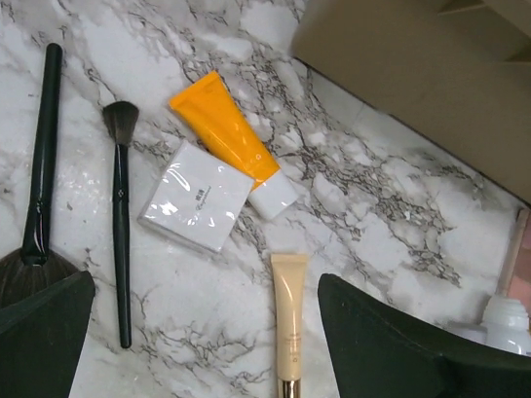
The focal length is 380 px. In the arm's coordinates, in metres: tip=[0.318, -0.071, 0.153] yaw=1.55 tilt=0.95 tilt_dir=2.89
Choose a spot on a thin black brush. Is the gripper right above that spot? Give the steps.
Thin black brush: at (120, 115)
Spot straight below the gripper: (155, 267)
Error right in the picture ~ -0.027 m
Error up in the picture ~ 0.106 m
Picture right, in the arm's axes = (cos(yaw), sin(yaw)) = (cos(1.55), sin(1.55)) = (0.021, 1.000)
Picture up, in the arm's axes = (-sin(yaw), cos(yaw)) = (-1.000, 0.021)
Move = error right * picture right + error up * picture up = -0.027 * (0.021, 1.000) + 0.106 * (-1.000, 0.021) = (-0.107, -0.025) m
Goal = tip + move = (0.318, -0.071) + (-0.107, -0.025) = (0.211, -0.096) m
Length of the move = sqrt((-0.107)**2 + (-0.025)**2) = 0.110 m
Lined up (within 0.02 m)? 0.110 >= 0.02, so no
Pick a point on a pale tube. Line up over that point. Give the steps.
Pale tube: at (289, 266)
Spot straight below the gripper: (155, 267)
Error right in the picture ~ 0.104 m
Error up in the picture ~ 0.000 m
Picture right, in the arm's axes = (cos(yaw), sin(yaw)) = (cos(1.55), sin(1.55)) = (0.021, 1.000)
Picture up, in the arm's axes = (-sin(yaw), cos(yaw)) = (-1.000, 0.021)
Move = error right * picture right + error up * picture up = 0.104 * (0.021, 1.000) + 0.000 * (-1.000, 0.021) = (0.002, 0.104) m
Goal = tip + move = (0.318, -0.071) + (0.002, 0.104) = (0.320, 0.033) m
Length of the move = sqrt(0.002**2 + 0.104**2) = 0.104 m
Already lined up (within 0.02 m)? 0.104 >= 0.02, so no
